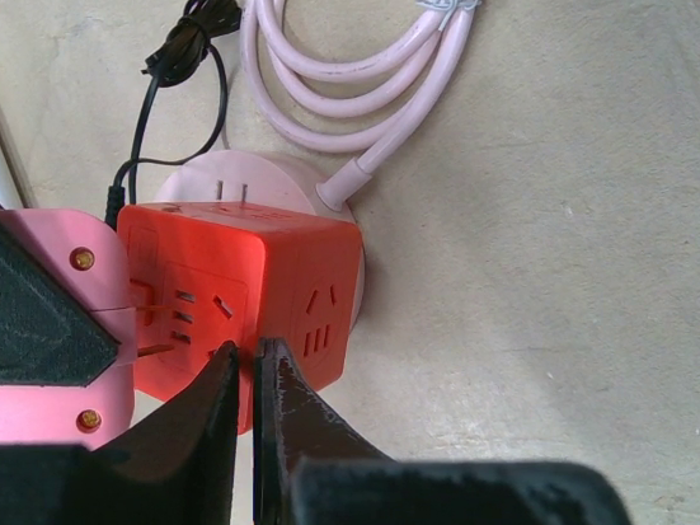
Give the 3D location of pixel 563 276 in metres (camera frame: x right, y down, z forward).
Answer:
(0.071, 0.005, 0.194)

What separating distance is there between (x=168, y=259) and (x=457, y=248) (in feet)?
0.355

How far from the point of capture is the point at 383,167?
21.8 cm

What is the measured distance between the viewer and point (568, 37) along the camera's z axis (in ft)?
0.609

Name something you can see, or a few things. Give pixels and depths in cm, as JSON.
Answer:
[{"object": "plug", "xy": [108, 399], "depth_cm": 12.7}, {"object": "red socket cube", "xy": [248, 285], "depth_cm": 13.8}]

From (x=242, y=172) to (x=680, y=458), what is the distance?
17.9cm

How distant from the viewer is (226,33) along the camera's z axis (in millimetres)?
238

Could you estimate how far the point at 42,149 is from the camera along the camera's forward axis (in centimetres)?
31.6

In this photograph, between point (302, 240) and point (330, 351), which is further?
point (330, 351)

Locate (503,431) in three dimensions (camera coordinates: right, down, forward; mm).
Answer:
(56, 62, 208)

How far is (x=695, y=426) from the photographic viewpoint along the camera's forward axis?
181 millimetres

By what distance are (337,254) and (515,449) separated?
0.102 m

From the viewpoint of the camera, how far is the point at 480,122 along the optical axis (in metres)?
0.201

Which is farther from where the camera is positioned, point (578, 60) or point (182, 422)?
point (578, 60)

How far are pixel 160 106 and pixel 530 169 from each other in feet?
0.593

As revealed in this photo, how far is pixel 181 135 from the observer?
0.264 m

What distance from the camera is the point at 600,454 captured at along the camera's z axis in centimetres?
19.4

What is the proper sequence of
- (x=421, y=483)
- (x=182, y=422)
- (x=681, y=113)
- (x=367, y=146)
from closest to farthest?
(x=421, y=483) < (x=182, y=422) < (x=681, y=113) < (x=367, y=146)
